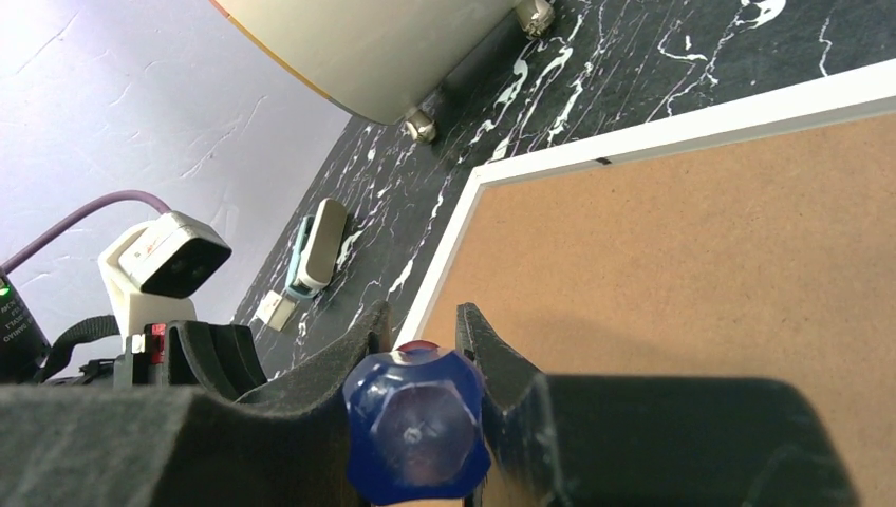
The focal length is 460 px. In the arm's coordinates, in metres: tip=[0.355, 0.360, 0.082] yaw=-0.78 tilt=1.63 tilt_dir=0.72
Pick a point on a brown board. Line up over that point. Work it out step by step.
Brown board: pixel (698, 263)
Going straight down, the gripper lands at: (540, 379)
Gap right in the image ≈ 0.070 m
Gap up in the image ≈ 0.014 m
Image right, in the arm's axes = (cos(yaw), sin(yaw)) = (cos(-0.78), sin(-0.78)) = (0.711, -0.703)
Image up, in the arm's axes = (-sin(yaw), cos(yaw)) = (0.703, 0.711)
Move = gap right * image right + gap up * image up = 0.070 * (0.711, -0.703) + 0.014 * (0.703, 0.711) = (0.060, -0.039) m
Goal = tip + move = (0.355, 0.360) + (0.060, -0.039) = (0.415, 0.321) m
Length of the move = sqrt(0.060^2 + (-0.039)^2) = 0.072 m
Lined up to begin with (within 0.02 m)? 0.072 >= 0.02, so no
